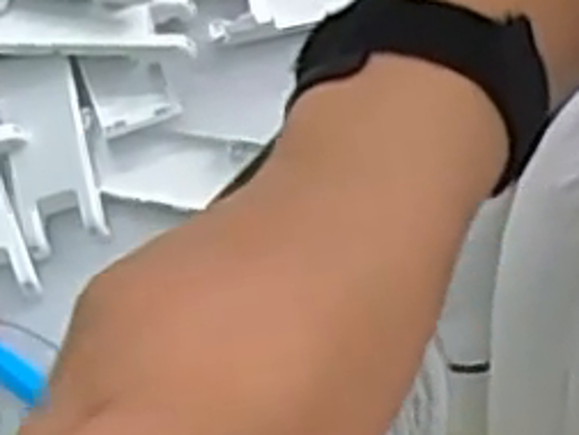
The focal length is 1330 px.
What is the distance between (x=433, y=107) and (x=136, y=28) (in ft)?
1.102

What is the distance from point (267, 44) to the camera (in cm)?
65.6

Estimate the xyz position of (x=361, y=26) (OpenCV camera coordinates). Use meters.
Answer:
(0.019, -0.050, 0.344)

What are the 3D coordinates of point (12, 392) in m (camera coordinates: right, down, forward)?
(-0.125, 0.079, 0.601)

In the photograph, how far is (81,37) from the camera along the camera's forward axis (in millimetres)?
632

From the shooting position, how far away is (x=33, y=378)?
603mm

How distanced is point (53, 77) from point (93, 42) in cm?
2.5

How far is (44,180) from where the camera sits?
2.060 ft

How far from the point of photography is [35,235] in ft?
2.051

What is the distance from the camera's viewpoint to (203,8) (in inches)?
25.94

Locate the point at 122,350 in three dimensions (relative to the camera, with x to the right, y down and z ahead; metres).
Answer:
(-0.035, 0.028, 0.283)

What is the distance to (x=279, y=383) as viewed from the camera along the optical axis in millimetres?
276

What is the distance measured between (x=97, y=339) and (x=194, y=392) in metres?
0.029

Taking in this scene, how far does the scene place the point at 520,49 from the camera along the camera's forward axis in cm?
33.3

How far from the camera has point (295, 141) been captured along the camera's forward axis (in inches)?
13.19

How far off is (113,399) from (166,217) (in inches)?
14.20
